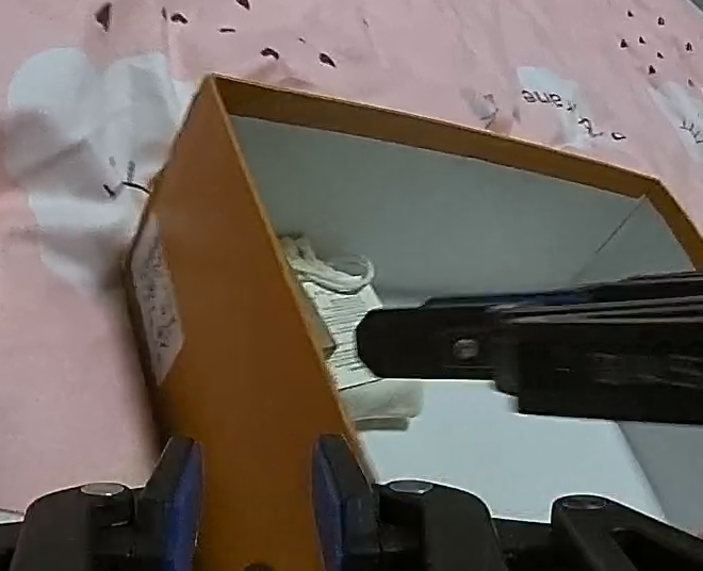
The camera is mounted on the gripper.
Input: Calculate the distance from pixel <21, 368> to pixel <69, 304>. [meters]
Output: I get 0.045 m.
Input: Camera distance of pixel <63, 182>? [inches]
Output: It's about 12.6 in away.
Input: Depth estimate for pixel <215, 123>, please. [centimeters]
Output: 28.2 cm from the camera.
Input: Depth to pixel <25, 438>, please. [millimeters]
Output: Roughly 248 mm from the viewpoint.
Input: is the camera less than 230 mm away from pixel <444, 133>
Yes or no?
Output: No.
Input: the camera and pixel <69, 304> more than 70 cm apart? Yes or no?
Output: No.
